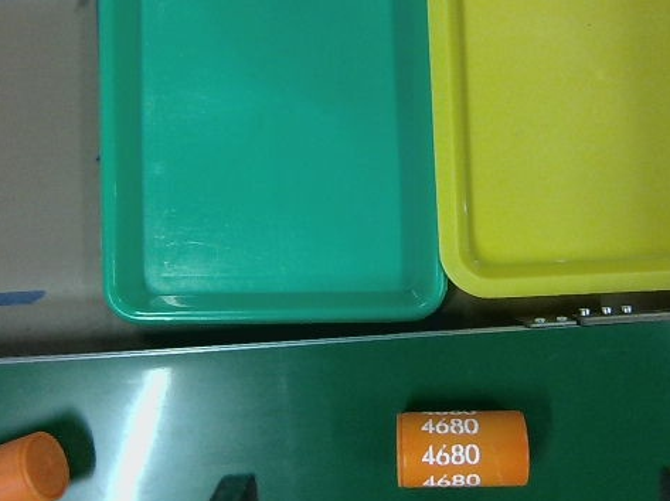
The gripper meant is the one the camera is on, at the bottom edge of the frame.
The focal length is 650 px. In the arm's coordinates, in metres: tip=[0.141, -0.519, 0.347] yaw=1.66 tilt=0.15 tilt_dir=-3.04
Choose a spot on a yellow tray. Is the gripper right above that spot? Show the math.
Yellow tray: at (611, 43)
Going straight down, the gripper lands at: (426, 360)
Offset right in the image ~ 0.149 m
Offset up in the image ~ 0.238 m
Image right, in the arm's axes = (cos(yaw), sin(yaw)) = (cos(1.66), sin(1.66)) = (-0.089, 0.996)
Image up, in the arm's axes = (-sin(yaw), cos(yaw)) = (-0.996, -0.089)
Move = offset right * image right + offset up * image up = 0.149 * (-0.089, 0.996) + 0.238 * (-0.996, -0.089) = (-0.250, 0.127) m
New position = tip + move = (0.141, -0.519) + (-0.250, 0.127) = (-0.109, -0.392) m
Length of the move = sqrt((-0.250)**2 + 0.127**2) = 0.280 m
Lined up (within 0.02 m)? 0.280 >= 0.02, so no
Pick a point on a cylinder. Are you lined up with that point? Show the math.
Cylinder: at (445, 447)
Going straight down, the gripper lands at: (426, 360)
Offset right in the image ~ 0.010 m
Offset up in the image ~ -0.053 m
Image right, in the arm's axes = (cos(yaw), sin(yaw)) = (cos(1.66), sin(1.66)) = (-0.089, 0.996)
Image up, in the arm's axes = (-sin(yaw), cos(yaw)) = (-0.996, -0.089)
Move = offset right * image right + offset up * image up = 0.010 * (-0.089, 0.996) + (-0.053) * (-0.996, -0.089) = (0.052, 0.015) m
New position = tip + move = (0.141, -0.519) + (0.052, 0.015) = (0.193, -0.504) m
Length of the move = sqrt(0.052**2 + 0.015**2) = 0.054 m
Lined up (within 0.02 m)? 0.054 >= 0.02, so no
